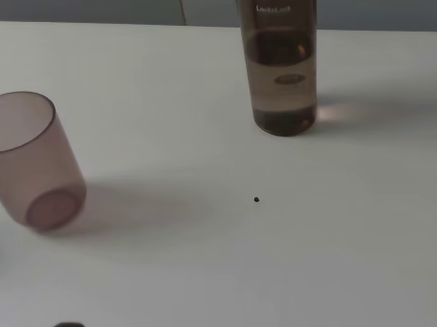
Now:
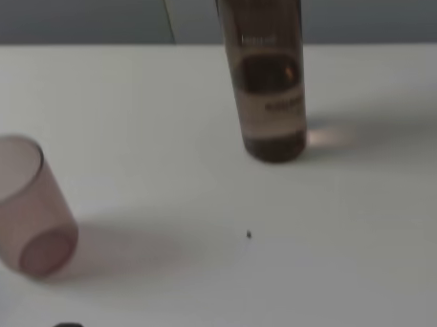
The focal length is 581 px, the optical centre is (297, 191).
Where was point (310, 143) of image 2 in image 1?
[320, 118]
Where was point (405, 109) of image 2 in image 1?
[414, 93]
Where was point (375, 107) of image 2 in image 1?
[384, 90]
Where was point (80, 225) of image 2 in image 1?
[89, 184]
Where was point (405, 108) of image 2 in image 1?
[414, 92]
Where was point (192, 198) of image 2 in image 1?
[200, 167]
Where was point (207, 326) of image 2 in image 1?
[208, 287]
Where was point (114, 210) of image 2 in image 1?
[122, 175]
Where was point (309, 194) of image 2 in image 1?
[315, 169]
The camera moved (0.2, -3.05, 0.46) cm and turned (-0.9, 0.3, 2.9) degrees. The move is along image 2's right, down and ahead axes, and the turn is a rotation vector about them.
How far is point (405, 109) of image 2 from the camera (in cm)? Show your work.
In image 1: (414, 93)
Lens distortion: small
With the camera's turn undone = (414, 93) rotated by (0.9, -0.3, -2.9) degrees = (406, 78)
Shift in y = 78 - 109 = -31 px
Pixels from centre = 78 - 191 = -113 px
Depth = (focal length * move down - pixels from centre * move ahead) / shift = (581 * (-3.05) - (-113) * 0.46) / (-31) = (-1772.05 - (-51.98)) / (-31) = -1720.07 / (-31) = 55.5 cm
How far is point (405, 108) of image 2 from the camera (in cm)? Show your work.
In image 1: (414, 92)
Lens distortion: small
With the camera's turn undone = (414, 92) rotated by (0.9, -0.3, -2.9) degrees = (406, 77)
Shift in y = 77 - 108 = -31 px
Pixels from centre = 77 - 191 = -114 px
Depth = (focal length * move down - pixels from centre * move ahead) / shift = (581 * (-3.05) - (-114) * 0.46) / (-31) = (-1772.05 - (-52.44)) / (-31) = -1719.61 / (-31) = 55.5 cm
